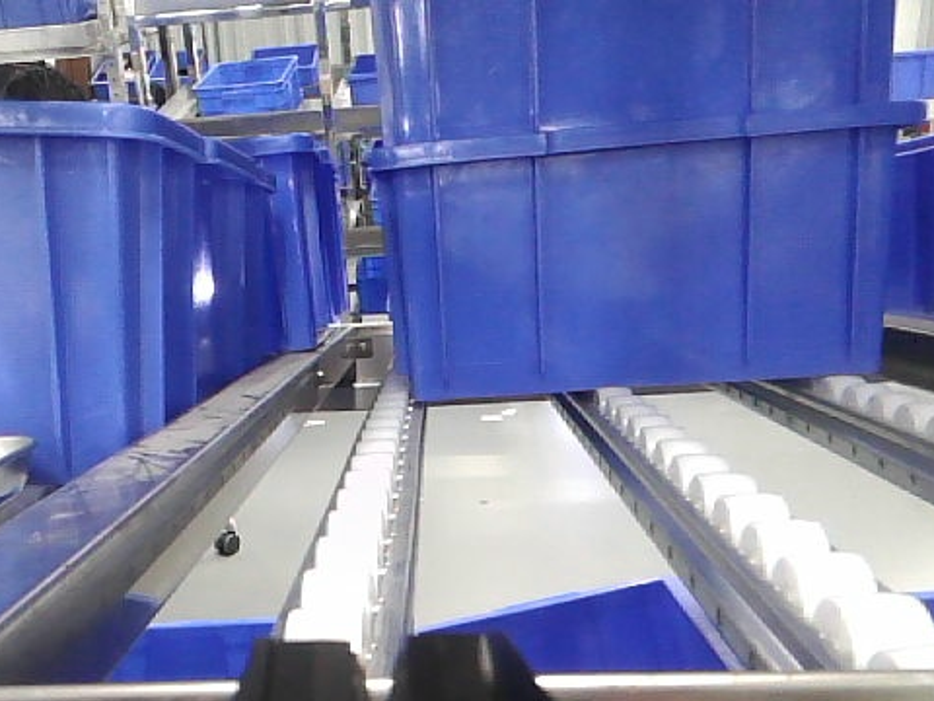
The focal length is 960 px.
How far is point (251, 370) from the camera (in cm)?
78.6
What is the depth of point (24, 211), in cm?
44.1
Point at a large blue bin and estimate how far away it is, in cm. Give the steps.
Pixel: (471, 69)
Edges: (380, 72), (890, 72)
Span in the image = 890 - 380 = 510 px
Actual span ≈ 32.7 cm
Distance = focal length * actual span / span in the image = 960 * 32.7 / 510 = 61.6 cm
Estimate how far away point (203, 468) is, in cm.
42.6
